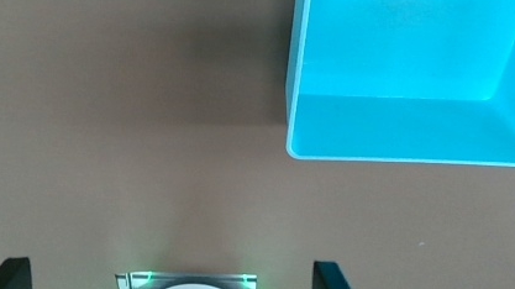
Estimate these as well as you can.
1. Does the cyan plastic bin at (445, 47) lie on the left-hand or right-hand side of the gripper?
Right for the cyan plastic bin at (445, 47).
2. The cyan plastic bin at (445, 47): still ahead of the fingertips after they advance 200mm in the direction they face?
Yes.
